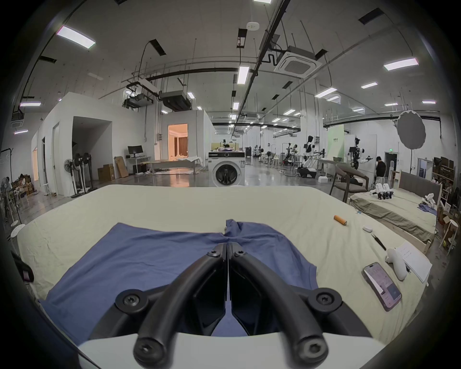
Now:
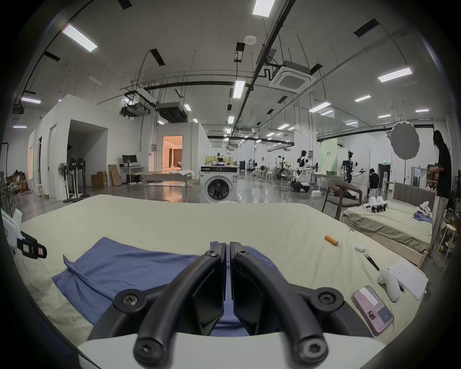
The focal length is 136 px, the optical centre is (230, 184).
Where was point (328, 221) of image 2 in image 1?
[336, 202]
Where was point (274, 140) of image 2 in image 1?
[280, 126]
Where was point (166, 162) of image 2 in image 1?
[172, 151]
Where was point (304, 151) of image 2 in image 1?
[310, 137]
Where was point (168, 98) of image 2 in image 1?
[171, 87]
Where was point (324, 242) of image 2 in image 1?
[334, 222]
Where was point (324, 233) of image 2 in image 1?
[333, 214]
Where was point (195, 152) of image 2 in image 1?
[200, 139]
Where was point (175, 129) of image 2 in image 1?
[179, 117]
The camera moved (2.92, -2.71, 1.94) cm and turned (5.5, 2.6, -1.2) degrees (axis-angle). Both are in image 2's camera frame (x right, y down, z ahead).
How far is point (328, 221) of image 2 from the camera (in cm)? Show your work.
In image 1: (336, 202)
Lens distortion: too large to triangulate
Depth ≈ 68.9 cm
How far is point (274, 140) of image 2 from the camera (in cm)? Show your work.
In image 1: (280, 126)
Lens distortion: too large to triangulate
Depth ≈ 801.6 cm
